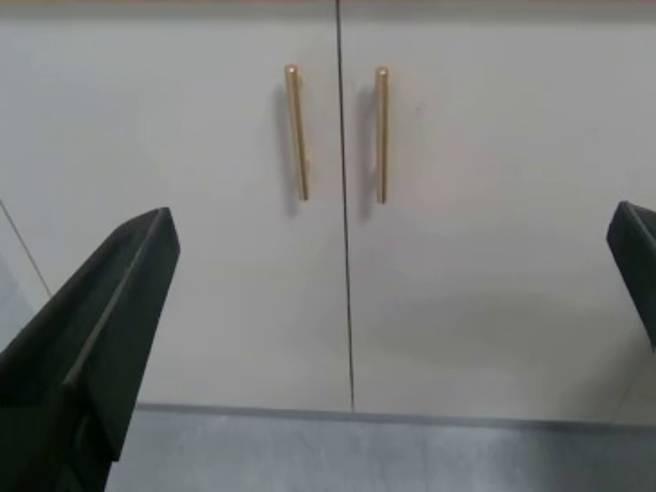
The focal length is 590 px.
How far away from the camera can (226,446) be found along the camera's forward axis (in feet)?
3.369

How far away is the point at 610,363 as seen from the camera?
0.813m

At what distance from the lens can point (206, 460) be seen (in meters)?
1.011

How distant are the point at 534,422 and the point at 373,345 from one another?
0.397 metres

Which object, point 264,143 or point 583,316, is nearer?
point 264,143

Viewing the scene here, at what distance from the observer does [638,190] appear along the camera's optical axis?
608 millimetres

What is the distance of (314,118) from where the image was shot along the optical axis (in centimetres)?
58.4

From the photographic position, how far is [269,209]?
0.672 meters

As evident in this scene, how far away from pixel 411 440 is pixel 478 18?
2.429ft

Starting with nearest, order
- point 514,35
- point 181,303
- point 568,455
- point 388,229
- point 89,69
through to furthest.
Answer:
point 514,35 < point 89,69 < point 388,229 < point 181,303 < point 568,455

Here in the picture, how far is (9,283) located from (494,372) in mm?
674

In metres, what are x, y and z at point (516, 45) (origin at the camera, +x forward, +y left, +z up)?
(0.515, -0.166, 0.177)

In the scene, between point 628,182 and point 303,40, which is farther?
point 628,182

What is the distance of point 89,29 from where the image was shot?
0.545m

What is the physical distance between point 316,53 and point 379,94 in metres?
0.069

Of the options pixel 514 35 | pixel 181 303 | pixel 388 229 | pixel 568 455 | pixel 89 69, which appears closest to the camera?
pixel 514 35

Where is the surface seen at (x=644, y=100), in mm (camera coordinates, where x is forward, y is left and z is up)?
(538, -295, 136)

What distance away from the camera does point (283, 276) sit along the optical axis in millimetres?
747

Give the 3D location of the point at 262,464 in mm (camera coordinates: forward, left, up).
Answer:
(1004, 112, -369)

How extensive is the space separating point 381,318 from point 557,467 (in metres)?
0.455

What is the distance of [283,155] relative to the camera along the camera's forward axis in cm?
62.1

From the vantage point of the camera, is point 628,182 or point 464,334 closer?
point 628,182

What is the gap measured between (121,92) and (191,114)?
2.73 inches
